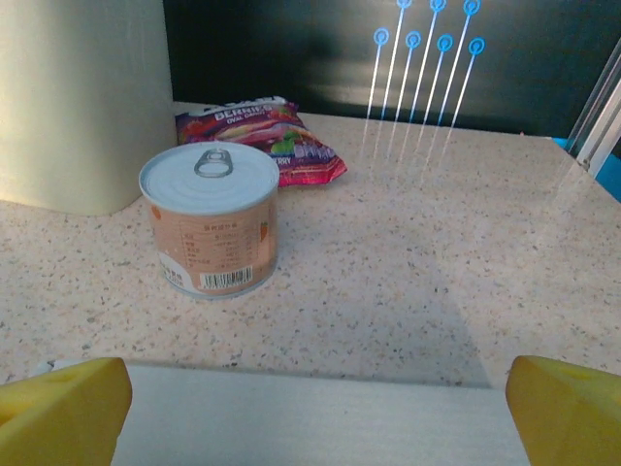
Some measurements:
* **side offset from the jaws to the raspberry packet:** left 0.04 m
* **Up or down in image to aim the gripper at the raspberry packet:** up
* **the raspberry packet offset from the fingertips along pointing direction:** 0.27 m
